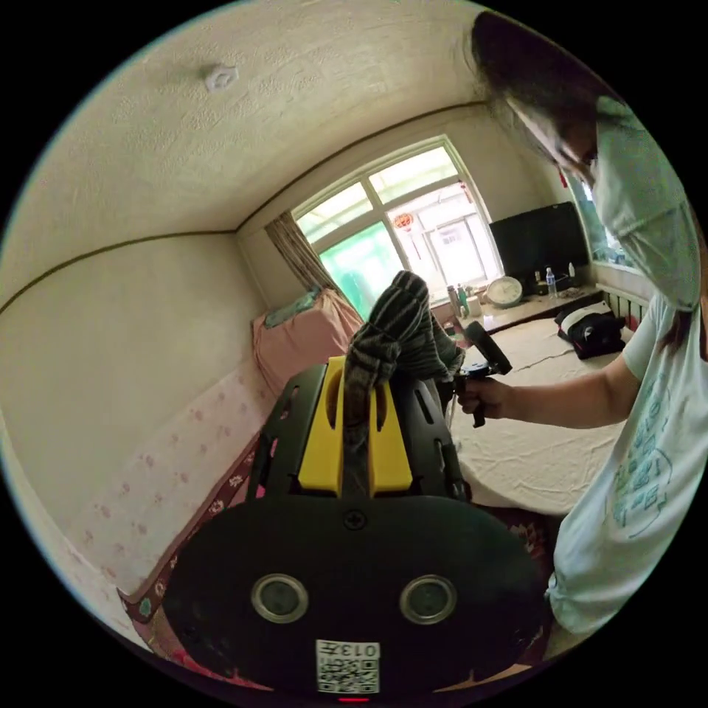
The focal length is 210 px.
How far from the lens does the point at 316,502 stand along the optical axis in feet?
0.164

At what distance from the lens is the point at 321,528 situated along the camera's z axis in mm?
44

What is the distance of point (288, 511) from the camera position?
4.7 centimetres
